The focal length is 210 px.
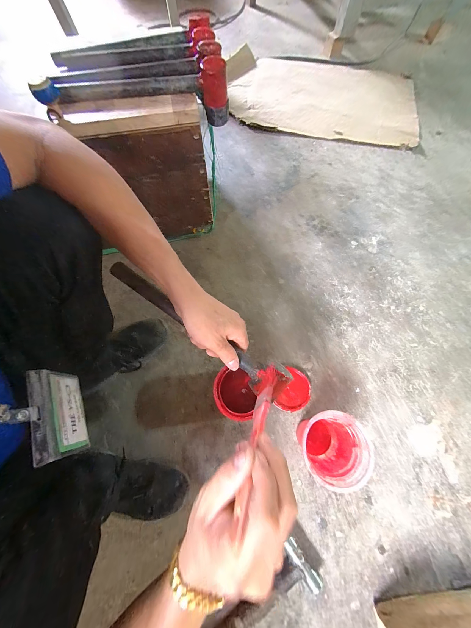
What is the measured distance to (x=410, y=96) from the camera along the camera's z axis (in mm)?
909

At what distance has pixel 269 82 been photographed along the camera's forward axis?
0.93m

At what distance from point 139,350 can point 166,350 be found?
0.228 feet

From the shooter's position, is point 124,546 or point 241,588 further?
point 124,546

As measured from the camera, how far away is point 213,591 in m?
0.18

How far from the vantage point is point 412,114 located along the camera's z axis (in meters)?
0.86

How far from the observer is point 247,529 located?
0.433 feet

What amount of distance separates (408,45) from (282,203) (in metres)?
1.39

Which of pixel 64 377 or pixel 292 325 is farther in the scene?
pixel 292 325

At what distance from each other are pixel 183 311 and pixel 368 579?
604 mm

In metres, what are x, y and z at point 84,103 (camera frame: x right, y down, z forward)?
(-0.278, -0.388, 0.384)

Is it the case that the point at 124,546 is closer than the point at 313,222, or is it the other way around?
the point at 124,546

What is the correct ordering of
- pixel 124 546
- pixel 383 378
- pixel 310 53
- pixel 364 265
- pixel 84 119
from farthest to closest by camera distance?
1. pixel 310 53
2. pixel 364 265
3. pixel 383 378
4. pixel 124 546
5. pixel 84 119

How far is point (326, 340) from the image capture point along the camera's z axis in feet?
1.83

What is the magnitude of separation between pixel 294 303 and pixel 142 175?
1.580 ft

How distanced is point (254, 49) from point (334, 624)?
83.08 inches

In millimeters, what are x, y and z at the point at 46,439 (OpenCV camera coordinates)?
(-203, 134, 227)

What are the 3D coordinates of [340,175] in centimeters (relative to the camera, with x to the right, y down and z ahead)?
(38.1, -50.4, 76.8)

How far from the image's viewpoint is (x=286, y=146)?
82.7cm

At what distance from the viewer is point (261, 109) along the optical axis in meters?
0.90

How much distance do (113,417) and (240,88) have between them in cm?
136.7

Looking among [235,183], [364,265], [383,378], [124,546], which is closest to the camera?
[124,546]

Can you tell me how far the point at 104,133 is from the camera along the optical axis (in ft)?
1.26
